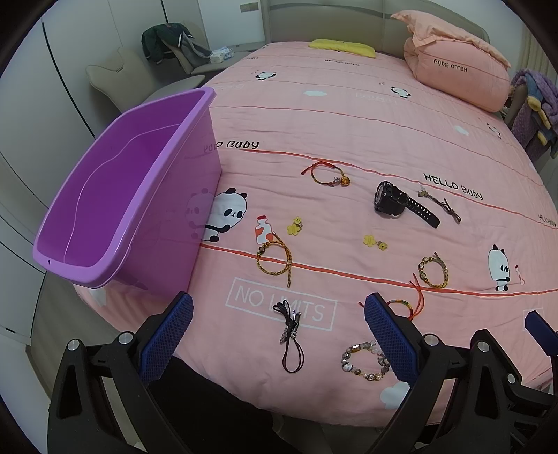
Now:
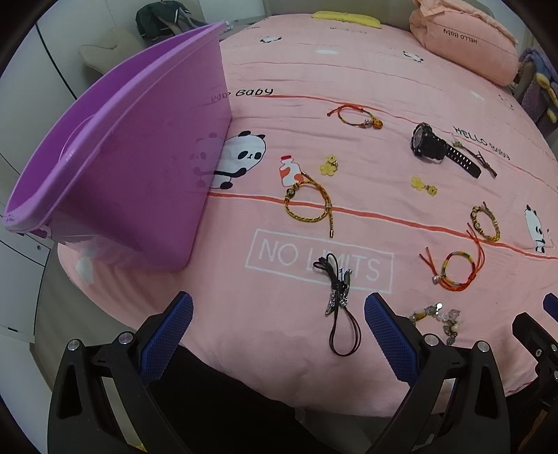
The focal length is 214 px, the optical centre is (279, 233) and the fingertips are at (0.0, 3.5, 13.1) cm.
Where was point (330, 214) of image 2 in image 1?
[289, 269]
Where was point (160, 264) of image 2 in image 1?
[164, 299]
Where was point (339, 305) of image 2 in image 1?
[290, 336]
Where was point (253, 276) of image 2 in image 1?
[230, 312]
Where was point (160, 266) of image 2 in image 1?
[164, 300]
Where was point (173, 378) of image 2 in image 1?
[171, 381]
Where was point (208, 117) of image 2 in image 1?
[201, 171]
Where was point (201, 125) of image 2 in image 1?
[194, 180]
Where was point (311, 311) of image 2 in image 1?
[271, 339]
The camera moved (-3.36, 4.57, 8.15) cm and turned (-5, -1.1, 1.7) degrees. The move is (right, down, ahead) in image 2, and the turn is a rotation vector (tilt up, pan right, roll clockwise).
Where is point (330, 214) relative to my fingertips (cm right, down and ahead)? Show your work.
In image 1: (289, 269)
Lens distortion: small
Corrected for the turn = (289, 269) rotated by (5, 1.1, -1.7) degrees = (294, 250)
Shift in x = 294 − 330 = -36 px
Pixels from centre = 294 − 279 = 15 px
Depth = (focal length × move right − pixels from centre × move ahead) ÷ shift = (214 × (-3.36) − 15 × 8.15) ÷ (-36) = (-719.04 − 122.25) ÷ (-36) = -841.29 ÷ (-36) = 23.4 cm
Right of the camera = (x − centre x) × depth ÷ focal length = (330 − 279) × 23.4 ÷ 214 = 5.6 cm
Down from the camera = (y − centre y) × depth ÷ focal length = (214 − 233) × 23.4 ÷ 214 = -2.1 cm
From the fingertips = (right, down, depth) − fingertips = (5.6, -2.1, 23.4) − (0.0, 3.5, 13.1) = (5.6, -5.6, 10.3) cm
Between the fingers? no
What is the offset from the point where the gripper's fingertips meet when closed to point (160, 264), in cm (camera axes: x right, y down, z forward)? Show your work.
In image 1: (164, 299)
Lens distortion: too large to triangulate
Depth ≈ 19.6 cm
Right of the camera ≈ -12.4 cm
Down from the camera ≈ 3.2 cm
From the fingertips = (right, down, depth) − fingertips = (-12.4, 3.2, 19.6) − (0.0, 3.5, 13.1) = (-12.4, -0.3, 6.5) cm
Between the fingers? no
